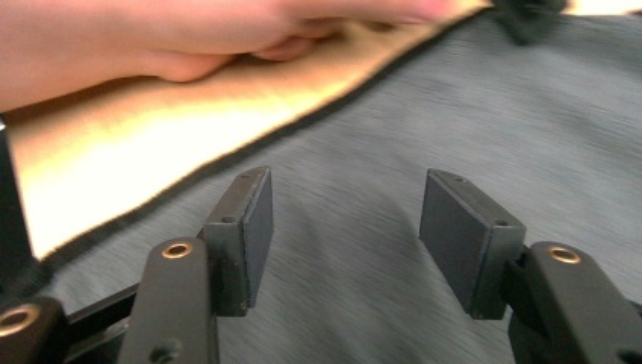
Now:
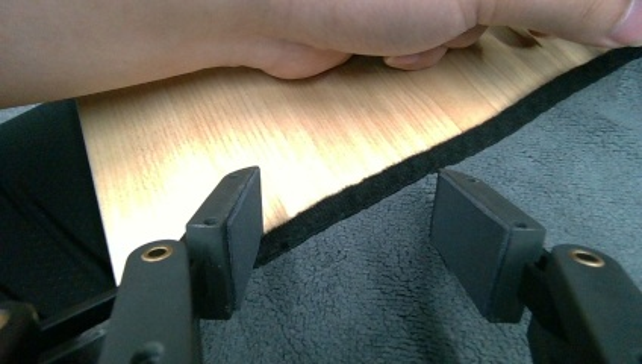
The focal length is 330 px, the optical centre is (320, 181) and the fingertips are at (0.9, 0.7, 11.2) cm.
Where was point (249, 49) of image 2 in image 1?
[135, 60]
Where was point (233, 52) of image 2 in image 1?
[125, 64]
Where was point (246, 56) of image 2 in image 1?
[137, 67]
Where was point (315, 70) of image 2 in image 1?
[201, 71]
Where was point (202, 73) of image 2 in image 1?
[109, 84]
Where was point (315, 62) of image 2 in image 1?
[199, 65]
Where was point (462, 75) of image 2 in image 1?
[329, 58]
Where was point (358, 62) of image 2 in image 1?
[243, 60]
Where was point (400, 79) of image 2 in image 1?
[277, 69]
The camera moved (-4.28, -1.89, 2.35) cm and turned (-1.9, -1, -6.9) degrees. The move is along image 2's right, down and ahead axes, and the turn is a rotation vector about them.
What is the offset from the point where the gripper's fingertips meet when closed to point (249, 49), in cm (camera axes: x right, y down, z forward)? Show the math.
Match in image 1: (135, 60)
Lens distortion: small
Without the rotation = (135, 60) rotated by (1.9, 1, 6.9) degrees = (157, 27)
Parallax in x = 157 - 249 = -92 px
Pixels from centre = 157 - 320 = -163 px
Depth = (focal length * move right - pixels from centre * move ahead) / parallax = (330 * (-4.28) - (-163) * 2.35) / (-92) = (-1412.4 - (-383.05)) / (-92) = -1029.35 / (-92) = 11.2 cm
Right of the camera = (x - centre x) * depth / focal length = (249 - 320) * 11.2 / 330 = -2.4 cm
Down from the camera = (y - centre y) * depth / focal length = (49 - 181) * 11.2 / 330 = -4.5 cm
From the fingertips = (right, down, depth) - fingertips = (-2.4, -4.5, 11.2) - (0.9, 0.7, 11.2) = (-3.3, -5.2, 0.0) cm
Is that point where the fingertips would close? no
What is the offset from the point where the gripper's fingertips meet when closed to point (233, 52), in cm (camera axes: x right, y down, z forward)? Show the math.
Match in image 1: (125, 64)
Lens distortion: small
Without the rotation = (125, 64) rotated by (1.9, 1, 6.9) degrees = (146, 30)
Parallax in x = 146 - 233 = -87 px
Pixels from centre = 146 - 320 = -174 px
Depth = (focal length * move right - pixels from centre * move ahead) / parallax = (330 * (-4.28) - (-174) * 2.35) / (-87) = (-1412.4 - (-408.9)) / (-87) = -1003.5 / (-87) = 11.5 cm
Right of the camera = (x - centre x) * depth / focal length = (233 - 320) * 11.5 / 330 = -3.0 cm
Down from the camera = (y - centre y) * depth / focal length = (52 - 181) * 11.5 / 330 = -4.5 cm
From the fingertips = (right, down, depth) - fingertips = (-3.0, -4.5, 11.5) - (0.9, 0.7, 11.2) = (-3.9, -5.2, 0.3) cm
Is that point where the fingertips would close? no
